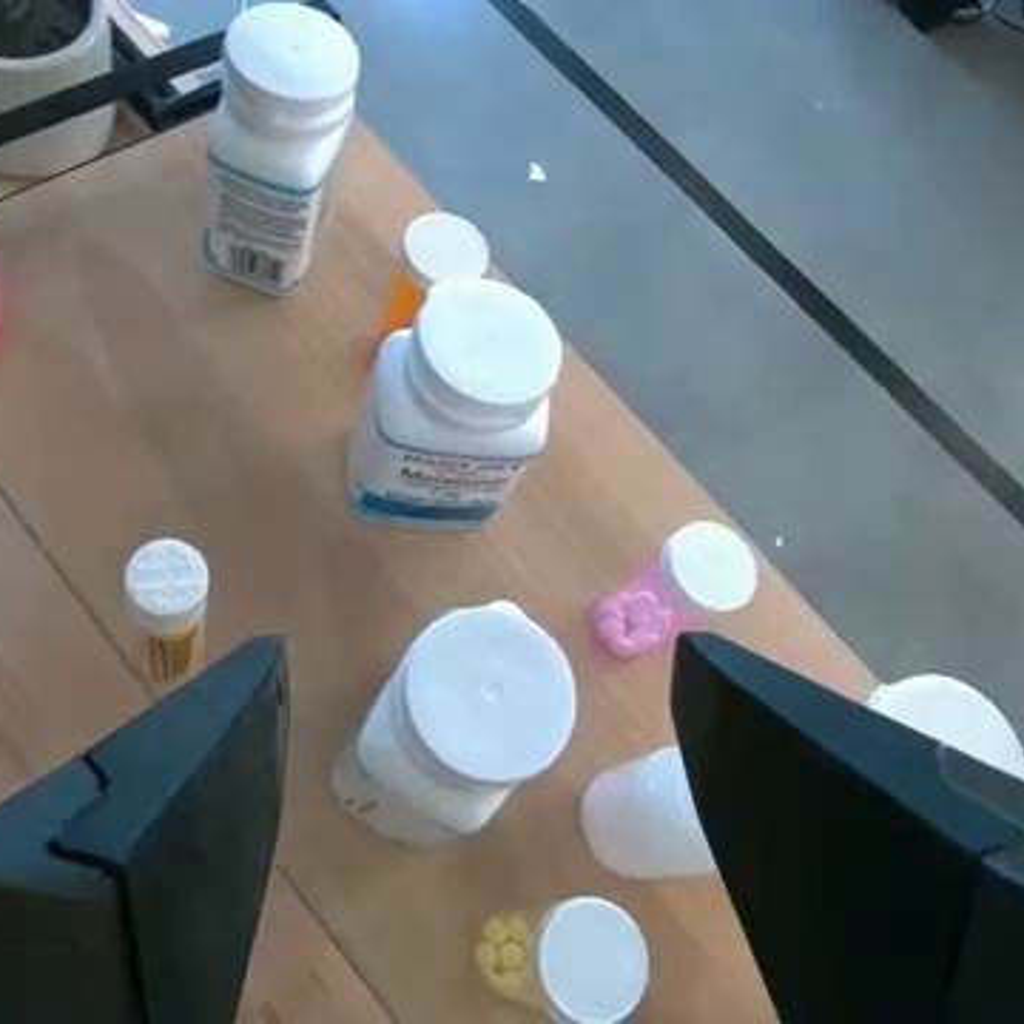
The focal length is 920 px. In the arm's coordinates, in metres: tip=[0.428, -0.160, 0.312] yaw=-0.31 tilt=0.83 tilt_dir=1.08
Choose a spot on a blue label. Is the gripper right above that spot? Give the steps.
Blue label: at (433, 490)
Going straight down, the gripper lands at: (330, 842)
Gap right in the image: about 0.023 m
Gap up in the image: about 0.096 m
Image right, in the arm's axes = (cos(yaw), sin(yaw)) = (cos(-0.31), sin(-0.31)) = (0.952, -0.305)
Image up, in the arm's axes = (-sin(yaw), cos(yaw)) = (0.305, 0.952)
Move = gap right * image right + gap up * image up = 0.023 * (0.952, -0.305) + 0.096 * (0.305, 0.952) = (0.051, 0.084) m
Goal = tip + move = (0.428, -0.160) + (0.051, 0.084) = (0.479, -0.076) m
Length of the move = sqrt(0.051^2 + 0.084^2) = 0.098 m
Lined up (within 0.02 m)? 0.098 >= 0.02, so no
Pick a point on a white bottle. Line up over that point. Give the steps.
White bottle: at (459, 709)
Going straight down, the gripper lands at: (330, 842)
Gap right in the image: about 0.017 m
Gap up in the image: about 0.018 m
Image right, in the arm's axes = (cos(yaw), sin(yaw)) = (cos(-0.31), sin(-0.31)) = (0.952, -0.305)
Image up, in the arm's axes = (-sin(yaw), cos(yaw)) = (0.305, 0.952)
Move = gap right * image right + gap up * image up = 0.017 * (0.952, -0.305) + 0.018 * (0.305, 0.952) = (0.022, 0.012) m
Goal = tip + move = (0.428, -0.160) + (0.022, 0.012) = (0.450, -0.148) m
Length of the move = sqrt(0.022^2 + 0.012^2) = 0.025 m
Lined up to begin with (within 0.02 m)? 0.025 >= 0.02, so no
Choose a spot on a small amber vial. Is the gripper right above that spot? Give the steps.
Small amber vial: at (163, 604)
Going straight down, the gripper lands at: (330, 842)
Gap right in the image: about -0.048 m
Gap up in the image: about 0.041 m
Image right, in the arm's axes = (cos(yaw), sin(yaw)) = (cos(-0.31), sin(-0.31)) = (0.952, -0.305)
Image up, in the arm's axes = (-sin(yaw), cos(yaw)) = (0.305, 0.952)
Move = gap right * image right + gap up * image up = -0.048 * (0.952, -0.305) + 0.041 * (0.305, 0.952) = (-0.033, 0.054) m
Goal = tip + move = (0.428, -0.160) + (-0.033, 0.054) = (0.395, -0.106) m
Length of the move = sqrt((-0.033)^2 + 0.054^2) = 0.063 m
Lined up (within 0.02 m)? 0.063 >= 0.02, so no
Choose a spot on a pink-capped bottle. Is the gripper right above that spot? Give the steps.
Pink-capped bottle: at (675, 593)
Going straight down, the gripper lands at: (330, 842)
Gap right in the image: about 0.087 m
Gap up in the image: about 0.062 m
Image right, in the arm's axes = (cos(yaw), sin(yaw)) = (cos(-0.31), sin(-0.31)) = (0.952, -0.305)
Image up, in the arm's axes = (-sin(yaw), cos(yaw)) = (0.305, 0.952)
Move = gap right * image right + gap up * image up = 0.087 * (0.952, -0.305) + 0.062 * (0.305, 0.952) = (0.102, 0.032) m
Goal = tip + move = (0.428, -0.160) + (0.102, 0.032) = (0.530, -0.128) m
Length of the move = sqrt(0.102^2 + 0.032^2) = 0.107 m
Lined up (within 0.02 m)? 0.107 >= 0.02, so no
